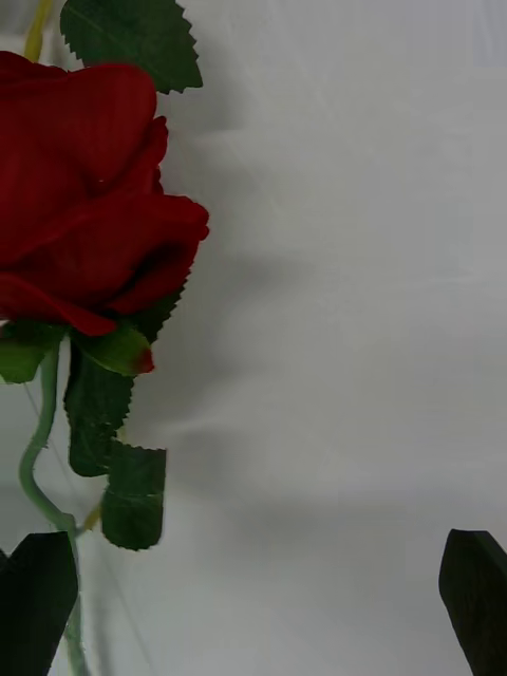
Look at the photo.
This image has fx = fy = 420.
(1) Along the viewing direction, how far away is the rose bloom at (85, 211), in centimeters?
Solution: 8.9 centimeters
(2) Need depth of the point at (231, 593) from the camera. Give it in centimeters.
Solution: 18.6 centimeters
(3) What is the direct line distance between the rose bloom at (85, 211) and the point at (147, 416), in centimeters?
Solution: 9.2 centimeters
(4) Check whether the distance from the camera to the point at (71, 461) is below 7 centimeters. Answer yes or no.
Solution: no
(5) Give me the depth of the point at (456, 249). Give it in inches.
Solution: 5.5 inches
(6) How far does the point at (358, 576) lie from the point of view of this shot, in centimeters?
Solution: 18.1 centimeters
